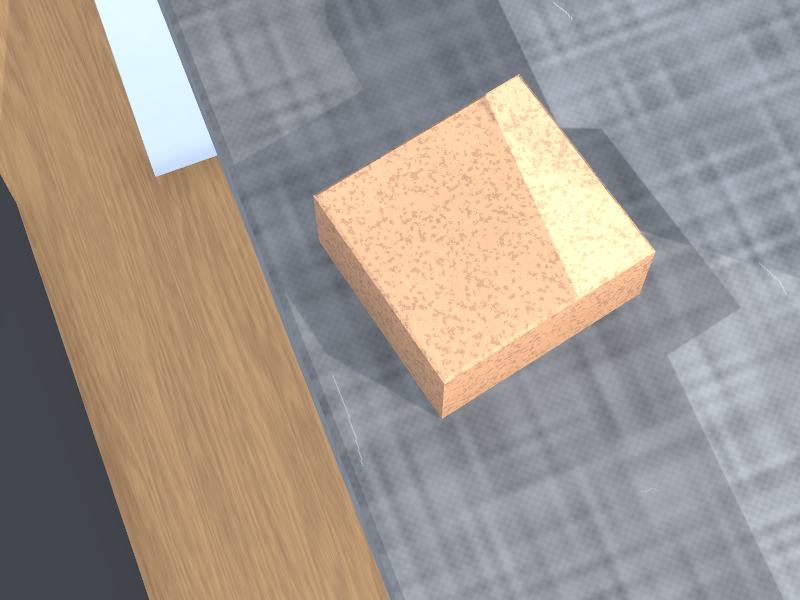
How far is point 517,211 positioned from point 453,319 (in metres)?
0.03

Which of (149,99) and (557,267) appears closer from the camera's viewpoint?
(557,267)

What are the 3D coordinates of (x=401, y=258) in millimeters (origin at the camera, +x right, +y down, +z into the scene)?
(0, -10, 403)

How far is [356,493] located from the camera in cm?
41.5

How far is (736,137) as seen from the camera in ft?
1.47

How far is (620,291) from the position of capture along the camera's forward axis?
41.7cm

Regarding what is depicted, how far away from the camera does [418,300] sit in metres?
0.40

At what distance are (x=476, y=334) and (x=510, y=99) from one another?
66 mm

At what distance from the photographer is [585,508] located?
0.41 meters

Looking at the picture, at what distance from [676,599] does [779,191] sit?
118 mm

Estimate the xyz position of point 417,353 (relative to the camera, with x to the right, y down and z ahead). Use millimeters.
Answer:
(4, 13, 401)

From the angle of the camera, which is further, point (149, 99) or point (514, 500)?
point (149, 99)

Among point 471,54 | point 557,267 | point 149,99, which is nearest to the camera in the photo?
point 557,267

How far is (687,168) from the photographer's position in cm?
44.6

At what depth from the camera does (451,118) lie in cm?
41.7

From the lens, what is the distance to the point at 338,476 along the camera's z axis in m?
1.31

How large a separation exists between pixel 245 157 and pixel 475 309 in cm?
9.0

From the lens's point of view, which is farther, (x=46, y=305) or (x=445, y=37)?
(x=46, y=305)

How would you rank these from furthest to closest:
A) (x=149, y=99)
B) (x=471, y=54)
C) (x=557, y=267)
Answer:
1. (x=149, y=99)
2. (x=471, y=54)
3. (x=557, y=267)

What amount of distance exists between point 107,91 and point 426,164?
3.498ft

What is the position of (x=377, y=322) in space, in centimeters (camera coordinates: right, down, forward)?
(-0.6, 0.6, 42.6)

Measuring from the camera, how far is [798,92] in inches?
17.89

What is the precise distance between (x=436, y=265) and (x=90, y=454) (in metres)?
0.87
